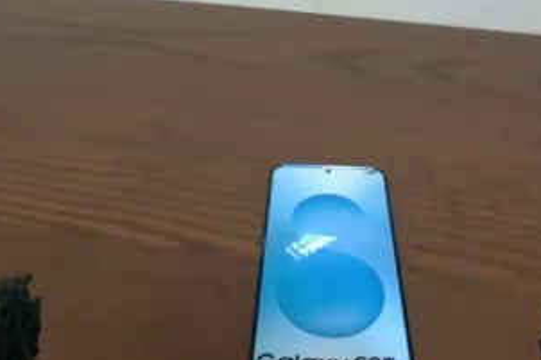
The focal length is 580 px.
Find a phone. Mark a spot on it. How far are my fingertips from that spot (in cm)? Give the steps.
Where the fingertips would meet: pixel (292, 311), depth ≈ 9.5 cm
Phone: pixel (332, 346), depth ≈ 27.1 cm
Ahead = object depth − fingertip depth = 27.1 − 9.5 = 17.6 cm
Right of the fingertips ≈ 1.7 cm
Down from the fingertips ≈ 7.9 cm
Total distance = √(ahead² + right² + down²) = √(17.6² + 1.7² + 7.9²) = 19.4 cm
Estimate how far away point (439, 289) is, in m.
0.311
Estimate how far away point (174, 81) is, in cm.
48.1
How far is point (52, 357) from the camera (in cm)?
26.7
